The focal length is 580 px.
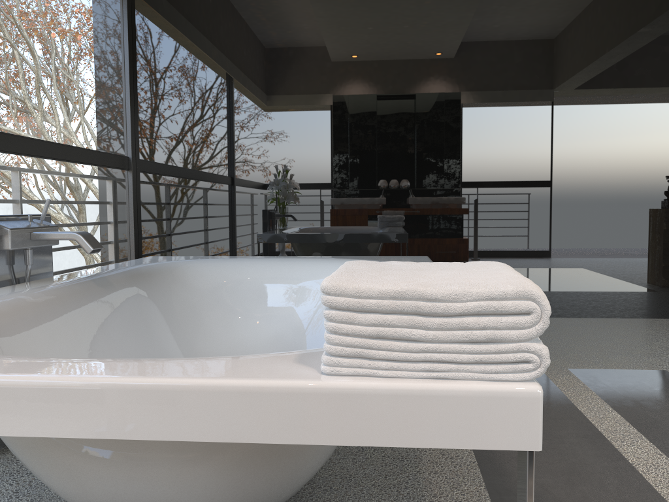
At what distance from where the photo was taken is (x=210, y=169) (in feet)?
12.9

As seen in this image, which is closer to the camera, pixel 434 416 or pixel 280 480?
pixel 434 416

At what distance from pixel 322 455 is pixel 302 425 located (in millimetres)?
503

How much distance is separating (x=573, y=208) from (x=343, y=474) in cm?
277

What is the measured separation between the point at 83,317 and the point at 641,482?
165 centimetres

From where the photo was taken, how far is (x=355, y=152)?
3.83m

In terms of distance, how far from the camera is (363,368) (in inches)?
30.6

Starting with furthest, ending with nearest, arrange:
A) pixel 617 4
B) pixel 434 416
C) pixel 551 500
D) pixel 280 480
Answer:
pixel 617 4, pixel 551 500, pixel 280 480, pixel 434 416

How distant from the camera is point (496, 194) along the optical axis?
3.77 meters

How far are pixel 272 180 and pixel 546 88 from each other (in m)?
1.87

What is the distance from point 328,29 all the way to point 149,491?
3322 mm

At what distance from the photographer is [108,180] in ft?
23.0

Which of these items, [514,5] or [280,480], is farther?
[514,5]

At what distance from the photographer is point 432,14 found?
12.2ft

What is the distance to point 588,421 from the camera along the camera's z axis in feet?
6.46

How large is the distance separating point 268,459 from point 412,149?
2975 millimetres

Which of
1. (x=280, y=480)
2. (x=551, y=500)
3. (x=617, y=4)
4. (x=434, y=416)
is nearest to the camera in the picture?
(x=434, y=416)

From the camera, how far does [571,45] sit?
3669 mm

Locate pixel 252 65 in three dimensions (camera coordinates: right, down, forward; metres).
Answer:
(-0.55, -1.20, 3.85)

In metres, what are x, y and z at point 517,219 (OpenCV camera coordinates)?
(1.19, -0.17, 3.77)

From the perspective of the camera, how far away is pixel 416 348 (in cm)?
76

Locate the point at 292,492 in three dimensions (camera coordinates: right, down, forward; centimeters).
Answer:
(-9, 54, 126)

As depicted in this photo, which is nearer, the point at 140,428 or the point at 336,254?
the point at 140,428
